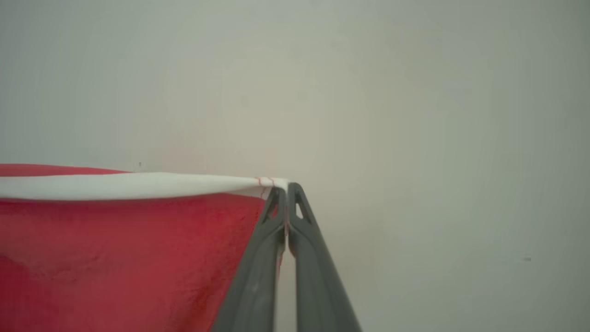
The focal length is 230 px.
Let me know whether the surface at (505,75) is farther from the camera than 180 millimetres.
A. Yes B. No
A. Yes
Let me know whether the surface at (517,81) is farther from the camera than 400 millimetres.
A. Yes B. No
B. No
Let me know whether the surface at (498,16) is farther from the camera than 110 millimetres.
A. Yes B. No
A. Yes
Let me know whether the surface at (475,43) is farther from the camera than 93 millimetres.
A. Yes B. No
A. Yes
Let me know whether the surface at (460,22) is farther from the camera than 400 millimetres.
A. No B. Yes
A. No
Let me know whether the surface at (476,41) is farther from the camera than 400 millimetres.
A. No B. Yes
A. No
